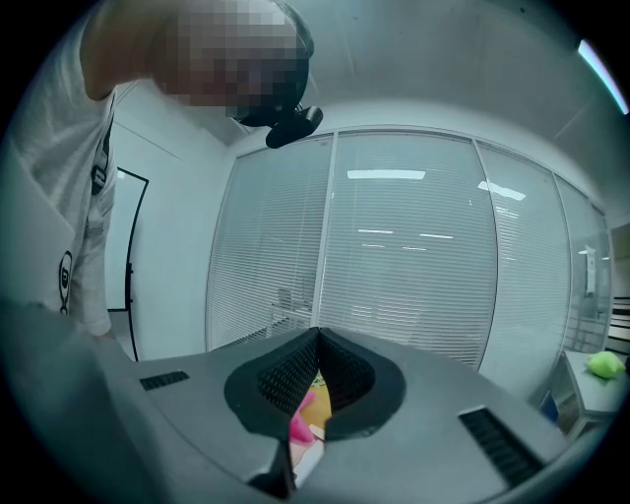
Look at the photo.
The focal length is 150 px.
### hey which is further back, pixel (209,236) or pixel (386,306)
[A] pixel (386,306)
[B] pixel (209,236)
B

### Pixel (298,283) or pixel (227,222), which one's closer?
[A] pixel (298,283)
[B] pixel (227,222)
A

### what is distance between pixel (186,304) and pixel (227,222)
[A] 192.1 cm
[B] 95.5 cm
B

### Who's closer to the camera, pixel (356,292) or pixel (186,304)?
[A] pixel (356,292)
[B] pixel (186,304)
A

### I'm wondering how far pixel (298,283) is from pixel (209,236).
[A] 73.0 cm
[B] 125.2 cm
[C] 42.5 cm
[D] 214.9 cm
B

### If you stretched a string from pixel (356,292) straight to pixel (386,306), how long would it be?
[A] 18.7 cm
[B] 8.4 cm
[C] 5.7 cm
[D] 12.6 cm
A

